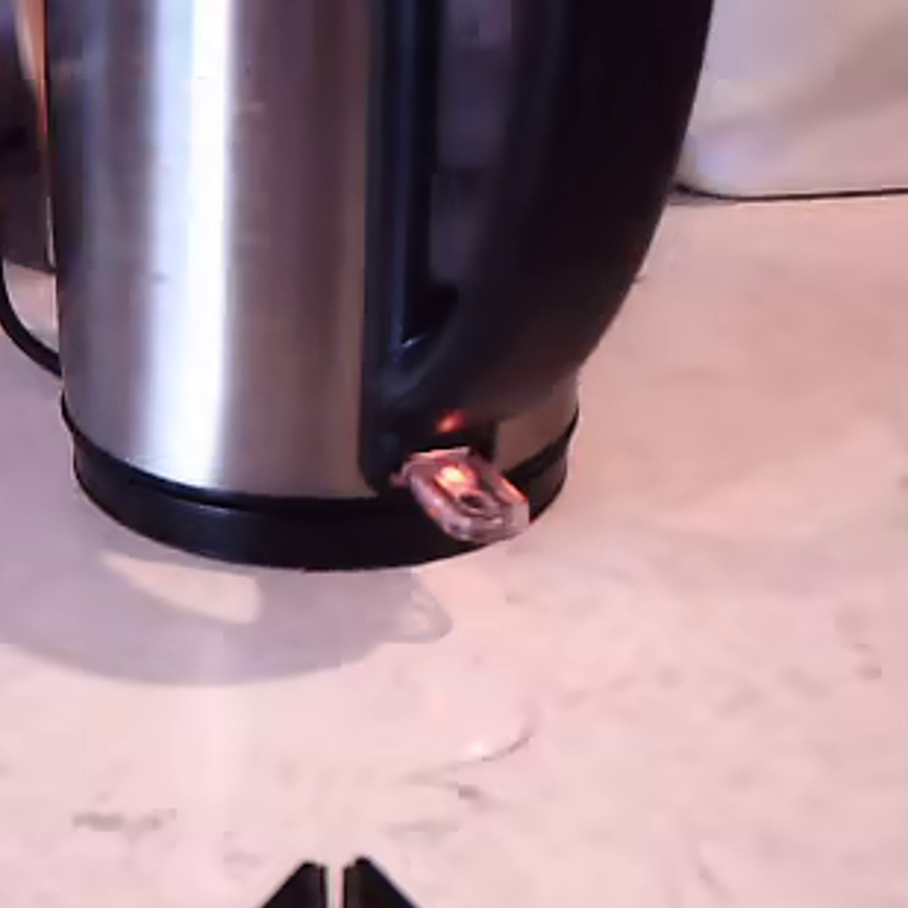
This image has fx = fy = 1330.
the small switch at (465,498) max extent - 29 mm
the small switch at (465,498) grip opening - 20 mm
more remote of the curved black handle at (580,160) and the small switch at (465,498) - The small switch
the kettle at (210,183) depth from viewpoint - 294 mm
